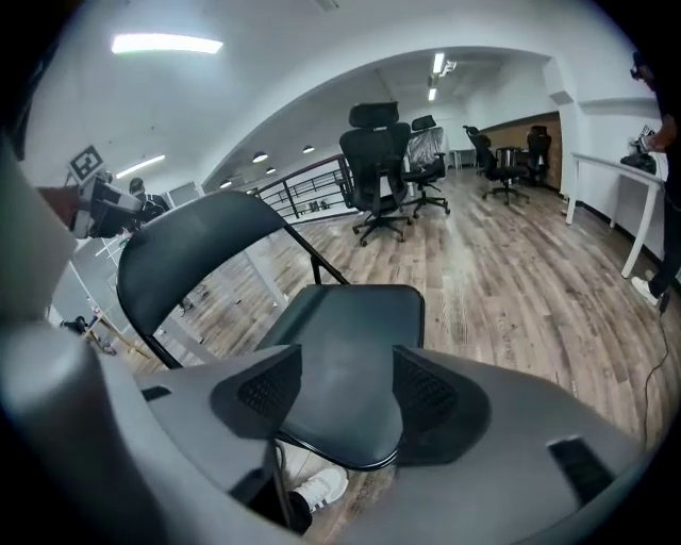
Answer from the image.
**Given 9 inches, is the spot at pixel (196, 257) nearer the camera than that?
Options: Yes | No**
No

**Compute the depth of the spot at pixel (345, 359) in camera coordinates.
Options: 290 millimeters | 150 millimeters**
290 millimeters

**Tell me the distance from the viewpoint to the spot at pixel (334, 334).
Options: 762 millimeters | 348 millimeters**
348 millimeters

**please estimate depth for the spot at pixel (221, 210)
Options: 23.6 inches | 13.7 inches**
13.7 inches

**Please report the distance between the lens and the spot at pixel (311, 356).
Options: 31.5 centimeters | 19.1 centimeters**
31.5 centimeters

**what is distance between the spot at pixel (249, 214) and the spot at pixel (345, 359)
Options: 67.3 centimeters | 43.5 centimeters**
43.5 centimeters

